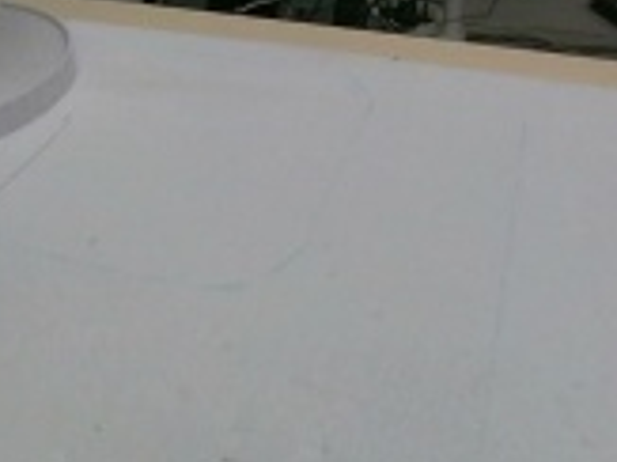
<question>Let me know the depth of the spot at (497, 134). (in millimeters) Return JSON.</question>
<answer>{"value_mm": 370}</answer>
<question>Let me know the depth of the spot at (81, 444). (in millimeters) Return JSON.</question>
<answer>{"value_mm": 230}</answer>
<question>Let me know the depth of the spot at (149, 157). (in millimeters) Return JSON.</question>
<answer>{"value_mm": 352}</answer>
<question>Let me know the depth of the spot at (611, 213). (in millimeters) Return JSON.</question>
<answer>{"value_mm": 321}</answer>
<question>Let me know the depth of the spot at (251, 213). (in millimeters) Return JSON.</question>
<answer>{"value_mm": 318}</answer>
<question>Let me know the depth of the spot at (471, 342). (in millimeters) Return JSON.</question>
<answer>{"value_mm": 264}</answer>
